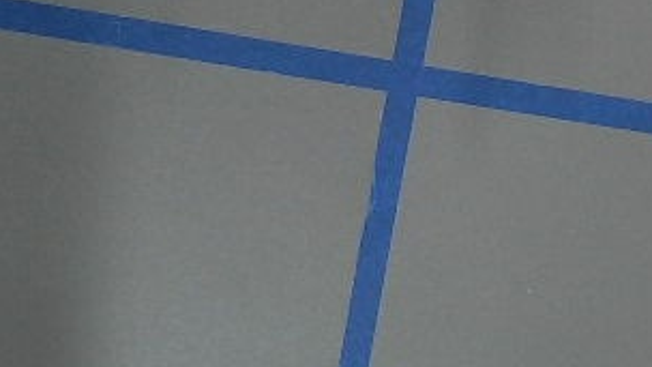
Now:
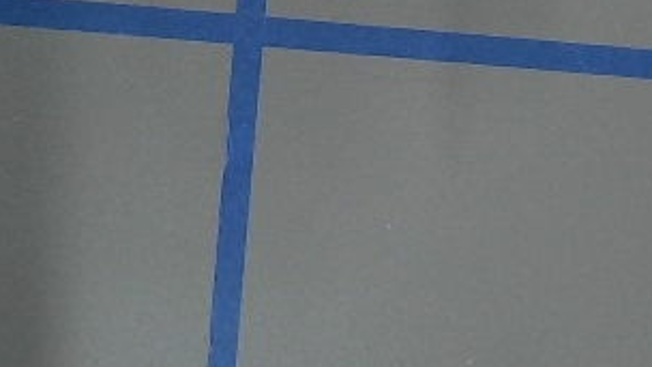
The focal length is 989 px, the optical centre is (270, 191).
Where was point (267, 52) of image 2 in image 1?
[421, 102]
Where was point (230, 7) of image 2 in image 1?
[387, 53]
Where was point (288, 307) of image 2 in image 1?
[417, 365]
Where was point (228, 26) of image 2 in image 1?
[382, 73]
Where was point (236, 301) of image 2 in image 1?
[365, 355]
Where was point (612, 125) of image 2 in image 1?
out of view
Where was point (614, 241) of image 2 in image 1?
out of view
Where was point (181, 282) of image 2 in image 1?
[310, 331]
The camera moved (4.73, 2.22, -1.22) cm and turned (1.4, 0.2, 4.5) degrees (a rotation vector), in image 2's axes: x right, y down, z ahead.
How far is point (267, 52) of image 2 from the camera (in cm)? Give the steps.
Same point in image 1: (421, 102)
Lens distortion: small
Without the rotation = (421, 102) rotated by (-1.4, -0.2, -4.5) degrees = (411, 115)
Shift in x = 411 - 267 = 144 px
Pixels from centre = 411 - 270 = 141 px
Depth = (focal length · move right - pixels from centre · move ahead) / shift = (989 · 4.73 - 141 · (-1.22)) / 144 = (4677.97 - (-172.02)) / 144 = 4849.99 / 144 = 33.7 cm
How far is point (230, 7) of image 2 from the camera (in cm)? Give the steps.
Same point in image 1: (387, 53)
Lens distortion: small
Without the rotation = (387, 53) rotated by (-1.4, -0.2, -4.5) degrees = (373, 69)
Shift in x = 373 - 230 = 143 px
Pixels from centre = 373 - 270 = 103 px
Depth = (focal length · move right - pixels from centre · move ahead) / shift = (989 · 4.73 - 103 · (-1.22)) / 143 = (4677.97 - (-125.66)) / 143 = 4803.63 / 143 = 33.6 cm
